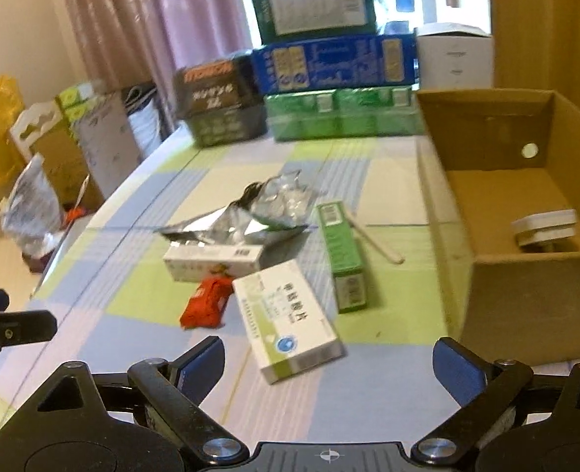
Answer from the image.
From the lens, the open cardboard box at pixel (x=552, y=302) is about 7.8in away.
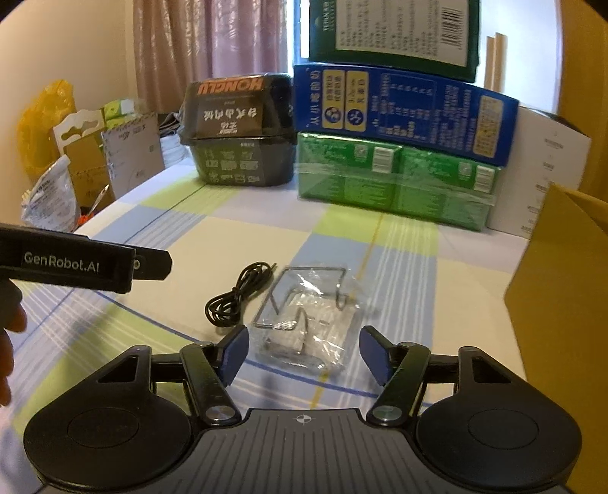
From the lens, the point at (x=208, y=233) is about 12.9in away.
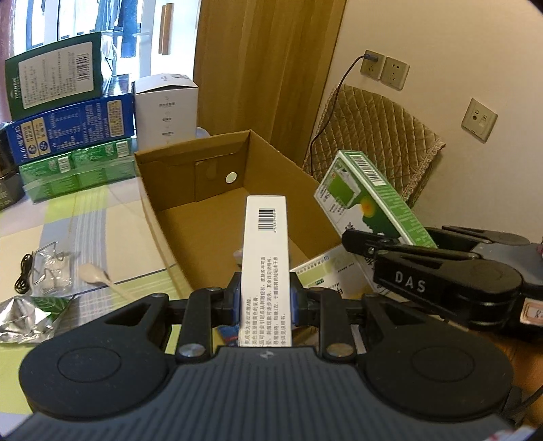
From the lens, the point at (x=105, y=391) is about 1.5in away.
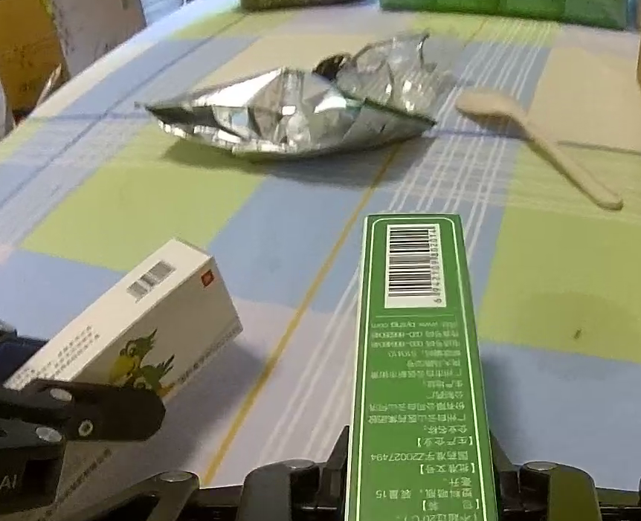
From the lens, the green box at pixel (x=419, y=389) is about 4.3in away.
